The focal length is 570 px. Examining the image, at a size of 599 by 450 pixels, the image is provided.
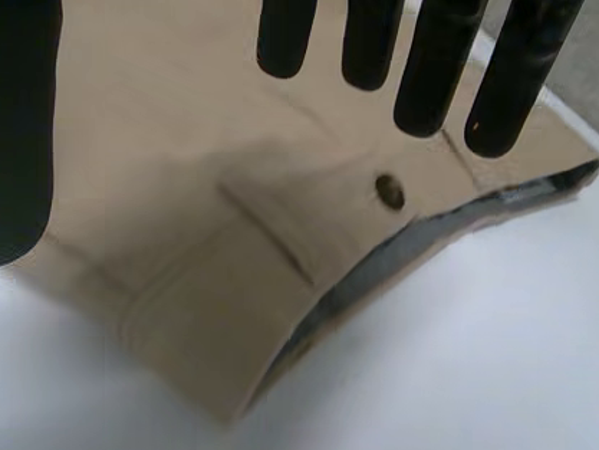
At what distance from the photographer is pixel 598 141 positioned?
1.957 ft

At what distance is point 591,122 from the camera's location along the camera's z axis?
0.614m

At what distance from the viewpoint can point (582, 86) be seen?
61.3 cm

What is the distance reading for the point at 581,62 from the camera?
1.998 feet
